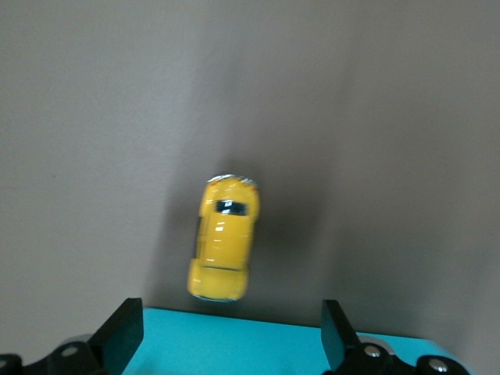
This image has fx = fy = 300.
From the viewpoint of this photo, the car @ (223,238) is 22.8 centimetres away.
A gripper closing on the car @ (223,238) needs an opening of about 4.3 centimetres.
